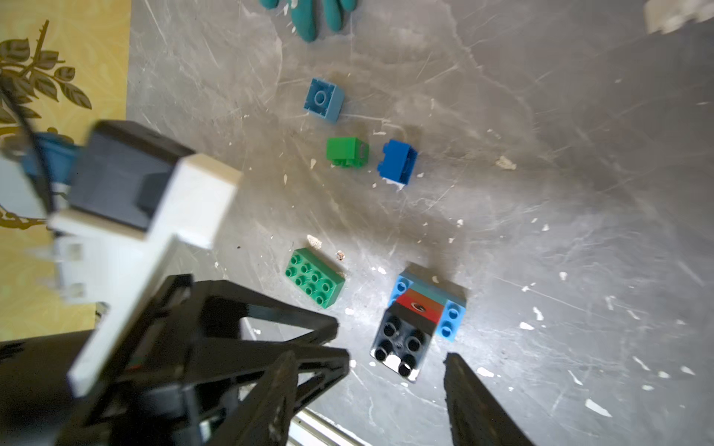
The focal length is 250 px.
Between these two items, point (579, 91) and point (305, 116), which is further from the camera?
point (305, 116)

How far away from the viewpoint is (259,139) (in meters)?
0.321

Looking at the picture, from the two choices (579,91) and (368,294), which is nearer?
(579,91)

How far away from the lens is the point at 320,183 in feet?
0.937

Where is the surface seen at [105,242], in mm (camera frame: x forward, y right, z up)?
(99, -103, -7)

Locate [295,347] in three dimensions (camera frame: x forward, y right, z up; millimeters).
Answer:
(128, -35, -58)

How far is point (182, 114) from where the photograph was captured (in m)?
0.382

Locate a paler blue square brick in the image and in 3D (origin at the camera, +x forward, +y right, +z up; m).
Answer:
(322, 99), at (0.264, -0.044, 0.122)

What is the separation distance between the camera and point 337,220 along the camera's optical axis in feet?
0.914

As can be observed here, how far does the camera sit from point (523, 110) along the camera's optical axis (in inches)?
8.07

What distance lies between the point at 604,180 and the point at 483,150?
86 millimetres

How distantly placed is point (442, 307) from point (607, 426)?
0.491 ft

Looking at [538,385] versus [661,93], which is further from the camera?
[538,385]

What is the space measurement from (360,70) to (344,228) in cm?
15.4

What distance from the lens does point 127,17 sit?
42.7 cm

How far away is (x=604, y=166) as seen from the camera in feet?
0.610

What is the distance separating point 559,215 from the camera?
0.198 m

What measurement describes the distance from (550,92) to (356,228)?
197 millimetres
